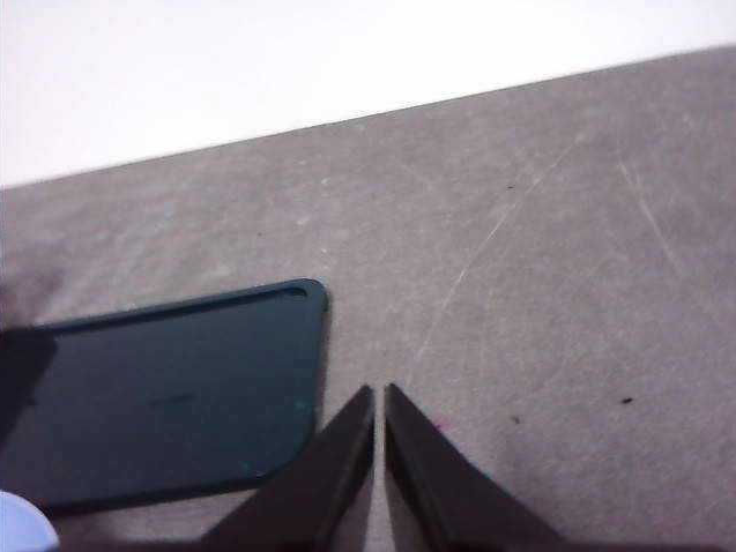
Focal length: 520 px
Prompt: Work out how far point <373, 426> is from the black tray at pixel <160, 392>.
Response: approximately 24.9 centimetres

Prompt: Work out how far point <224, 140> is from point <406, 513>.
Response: approximately 70.1 centimetres

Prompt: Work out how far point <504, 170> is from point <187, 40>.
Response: approximately 43.3 centimetres

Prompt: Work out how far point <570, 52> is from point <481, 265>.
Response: approximately 45.2 centimetres

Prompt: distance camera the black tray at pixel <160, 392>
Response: approximately 31.7 centimetres

